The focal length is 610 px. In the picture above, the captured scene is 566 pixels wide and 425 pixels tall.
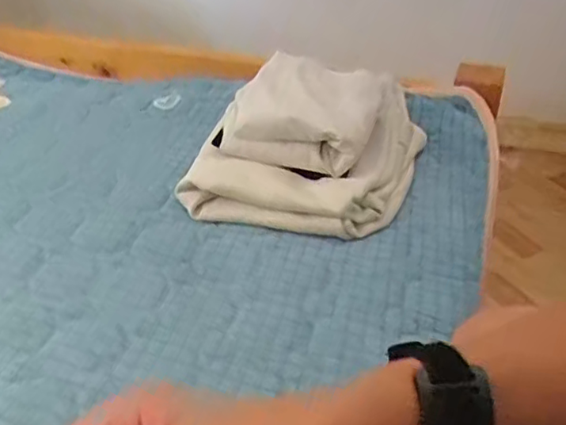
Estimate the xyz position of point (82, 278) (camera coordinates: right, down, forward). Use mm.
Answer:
(-200, 66, 607)

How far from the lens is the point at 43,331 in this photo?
55.3cm

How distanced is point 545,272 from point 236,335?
0.95 m

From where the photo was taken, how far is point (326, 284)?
1.979 feet

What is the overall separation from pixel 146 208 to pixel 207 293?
168 millimetres

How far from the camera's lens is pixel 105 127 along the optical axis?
34.14 inches

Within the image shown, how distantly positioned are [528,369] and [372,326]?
0.24 meters

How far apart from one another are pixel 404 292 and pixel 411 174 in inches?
9.37

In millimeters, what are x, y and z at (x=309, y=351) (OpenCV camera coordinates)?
(23, 120, 526)

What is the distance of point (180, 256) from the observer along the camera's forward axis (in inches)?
25.18

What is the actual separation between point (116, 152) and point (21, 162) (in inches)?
5.02

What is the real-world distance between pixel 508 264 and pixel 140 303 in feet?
3.06

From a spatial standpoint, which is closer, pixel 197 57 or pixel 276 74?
pixel 276 74

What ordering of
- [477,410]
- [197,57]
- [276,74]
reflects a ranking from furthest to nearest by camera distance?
[197,57] > [276,74] > [477,410]

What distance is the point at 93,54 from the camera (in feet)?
3.69

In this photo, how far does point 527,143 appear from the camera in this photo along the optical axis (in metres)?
2.04

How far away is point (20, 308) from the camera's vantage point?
0.57 meters

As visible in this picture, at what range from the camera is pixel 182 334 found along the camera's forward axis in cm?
55.0

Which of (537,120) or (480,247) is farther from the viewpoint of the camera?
(537,120)

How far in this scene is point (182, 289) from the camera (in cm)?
59.9

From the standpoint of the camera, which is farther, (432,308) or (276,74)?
(276,74)

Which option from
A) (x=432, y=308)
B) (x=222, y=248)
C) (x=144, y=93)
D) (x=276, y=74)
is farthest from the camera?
(x=144, y=93)

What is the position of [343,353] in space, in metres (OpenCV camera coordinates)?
(0.052, 0.120, 0.522)
